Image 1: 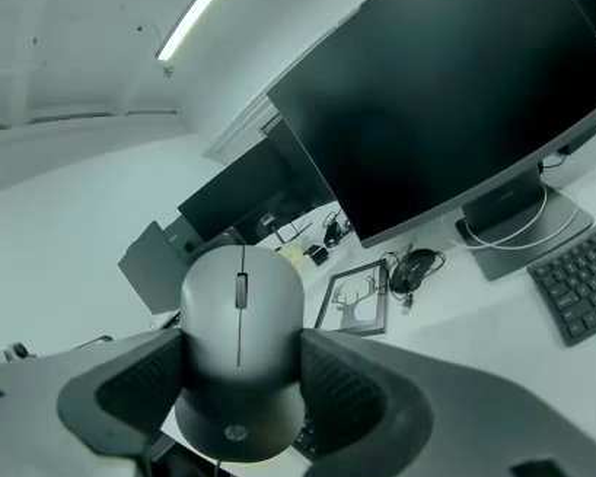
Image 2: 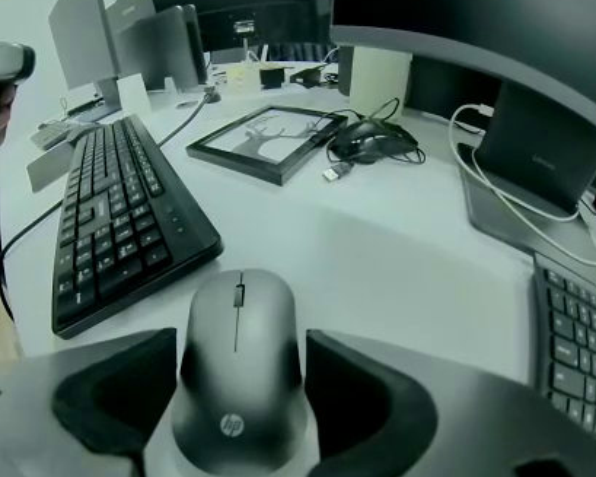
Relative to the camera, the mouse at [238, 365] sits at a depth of 0.08m.
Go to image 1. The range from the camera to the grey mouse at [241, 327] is 0.09m.
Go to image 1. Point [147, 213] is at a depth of 2.05m.
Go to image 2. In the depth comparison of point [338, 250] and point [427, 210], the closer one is point [338, 250].
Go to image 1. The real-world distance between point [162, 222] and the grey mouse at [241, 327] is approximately 2.55m.
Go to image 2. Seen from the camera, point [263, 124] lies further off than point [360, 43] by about 0.16m.
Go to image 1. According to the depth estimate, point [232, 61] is 2.64m from the camera.
